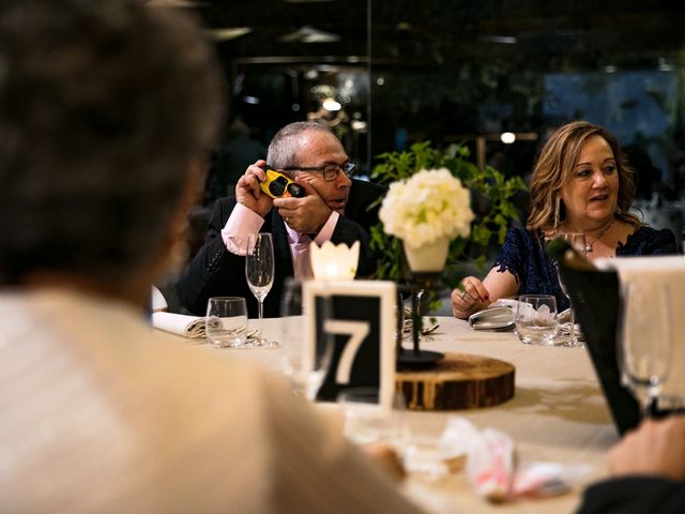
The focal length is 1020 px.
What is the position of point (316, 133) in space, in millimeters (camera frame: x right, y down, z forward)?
(-103, -486, 4004)

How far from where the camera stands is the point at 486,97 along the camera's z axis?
625cm

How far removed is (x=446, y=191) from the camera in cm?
195

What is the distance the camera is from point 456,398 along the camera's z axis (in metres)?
2.04

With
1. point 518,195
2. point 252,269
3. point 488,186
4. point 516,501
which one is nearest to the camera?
point 516,501

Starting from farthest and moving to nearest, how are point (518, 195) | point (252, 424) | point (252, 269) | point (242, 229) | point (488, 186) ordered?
1. point (518, 195)
2. point (242, 229)
3. point (252, 269)
4. point (488, 186)
5. point (252, 424)

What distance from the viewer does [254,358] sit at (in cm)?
259

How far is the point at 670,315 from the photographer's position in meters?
1.53

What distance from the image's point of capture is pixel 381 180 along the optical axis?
2254 mm

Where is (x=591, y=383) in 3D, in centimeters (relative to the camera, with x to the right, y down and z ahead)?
(55, 28, 227)

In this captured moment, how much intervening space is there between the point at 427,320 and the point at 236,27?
3919mm

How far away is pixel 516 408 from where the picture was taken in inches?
80.8

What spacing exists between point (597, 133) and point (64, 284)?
3.17m

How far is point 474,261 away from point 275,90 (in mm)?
4426

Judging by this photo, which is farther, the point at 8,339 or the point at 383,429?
the point at 383,429

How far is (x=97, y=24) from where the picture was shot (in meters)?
0.99

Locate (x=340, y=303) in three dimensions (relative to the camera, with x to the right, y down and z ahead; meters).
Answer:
(0.00, 0.08, 1.85)

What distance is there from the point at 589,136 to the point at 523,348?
1411mm

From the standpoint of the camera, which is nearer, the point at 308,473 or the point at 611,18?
the point at 308,473

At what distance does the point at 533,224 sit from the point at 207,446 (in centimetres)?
305

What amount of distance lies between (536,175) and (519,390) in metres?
1.89

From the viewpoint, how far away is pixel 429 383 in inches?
79.6

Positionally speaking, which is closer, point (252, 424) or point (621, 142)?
point (252, 424)
